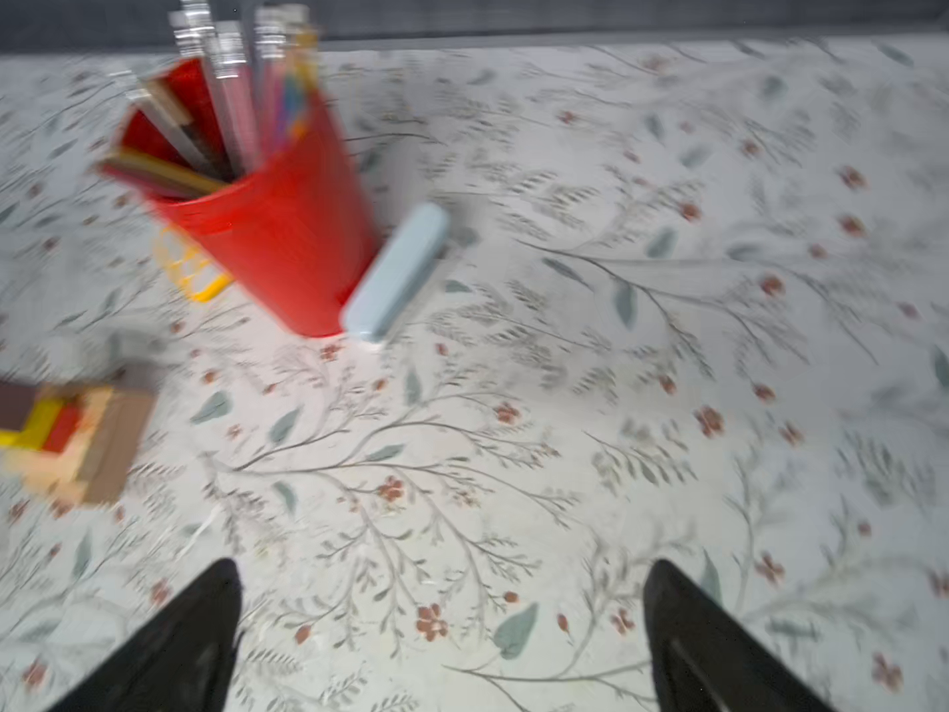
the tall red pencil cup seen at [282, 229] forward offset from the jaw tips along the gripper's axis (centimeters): 18
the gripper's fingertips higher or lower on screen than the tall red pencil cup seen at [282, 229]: lower
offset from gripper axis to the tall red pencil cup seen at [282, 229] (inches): 3 to the left, then 1 up
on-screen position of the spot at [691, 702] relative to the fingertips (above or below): below
